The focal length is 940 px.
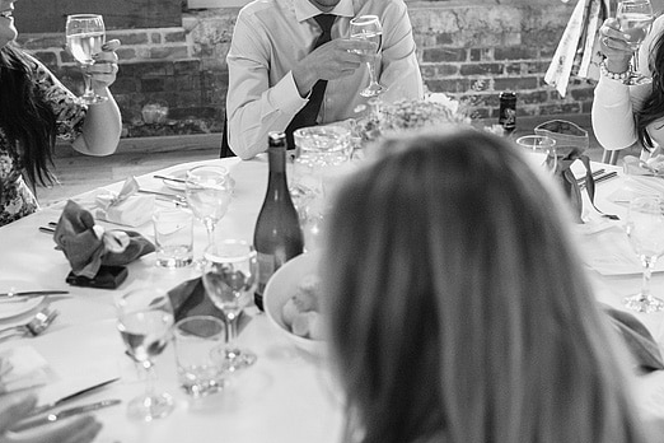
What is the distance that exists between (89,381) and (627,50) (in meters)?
1.72

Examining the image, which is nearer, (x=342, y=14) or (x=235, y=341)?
(x=235, y=341)

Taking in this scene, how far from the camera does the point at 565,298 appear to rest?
0.81 metres

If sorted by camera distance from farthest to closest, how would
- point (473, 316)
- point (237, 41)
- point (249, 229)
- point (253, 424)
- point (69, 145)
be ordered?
1. point (69, 145)
2. point (237, 41)
3. point (249, 229)
4. point (253, 424)
5. point (473, 316)

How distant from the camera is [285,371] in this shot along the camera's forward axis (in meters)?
1.48

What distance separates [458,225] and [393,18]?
7.56ft

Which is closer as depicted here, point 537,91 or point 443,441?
point 443,441

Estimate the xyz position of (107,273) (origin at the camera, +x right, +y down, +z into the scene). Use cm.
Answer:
(-43, 10, 181)

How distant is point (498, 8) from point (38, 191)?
268 centimetres

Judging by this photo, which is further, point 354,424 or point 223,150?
point 223,150

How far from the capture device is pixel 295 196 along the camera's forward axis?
196 cm

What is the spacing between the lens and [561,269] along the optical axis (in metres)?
0.81

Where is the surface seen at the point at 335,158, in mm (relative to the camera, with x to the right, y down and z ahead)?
(7, -132, 1968)

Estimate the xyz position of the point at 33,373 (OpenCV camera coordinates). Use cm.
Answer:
(-45, 23, 145)

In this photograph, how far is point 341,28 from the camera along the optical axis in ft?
9.82

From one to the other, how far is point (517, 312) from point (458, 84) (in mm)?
4733

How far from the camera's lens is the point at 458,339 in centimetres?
80

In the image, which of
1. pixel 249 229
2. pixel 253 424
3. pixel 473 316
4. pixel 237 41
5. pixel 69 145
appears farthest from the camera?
pixel 69 145

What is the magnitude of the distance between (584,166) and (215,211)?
88 cm

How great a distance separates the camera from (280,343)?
1566 mm

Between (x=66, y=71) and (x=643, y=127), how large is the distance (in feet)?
10.7

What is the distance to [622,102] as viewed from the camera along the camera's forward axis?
8.55ft

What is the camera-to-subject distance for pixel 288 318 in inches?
62.2
